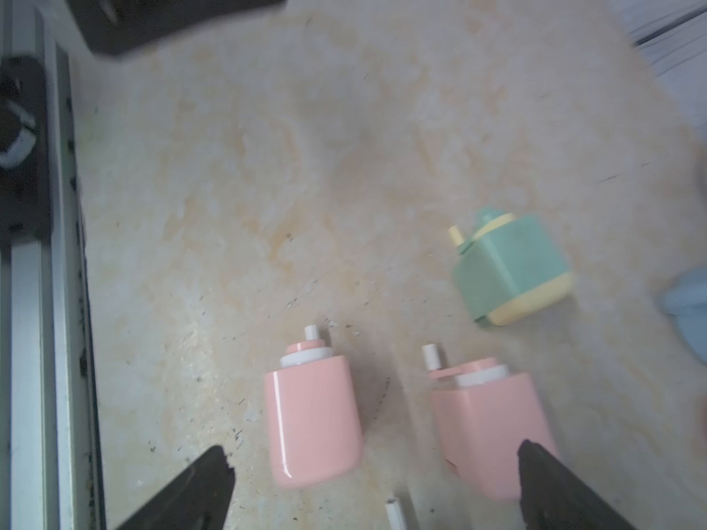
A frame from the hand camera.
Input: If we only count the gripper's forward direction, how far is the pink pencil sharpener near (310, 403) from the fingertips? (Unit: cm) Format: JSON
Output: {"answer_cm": 6.5}
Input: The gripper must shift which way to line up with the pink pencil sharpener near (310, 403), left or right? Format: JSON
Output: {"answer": "left"}
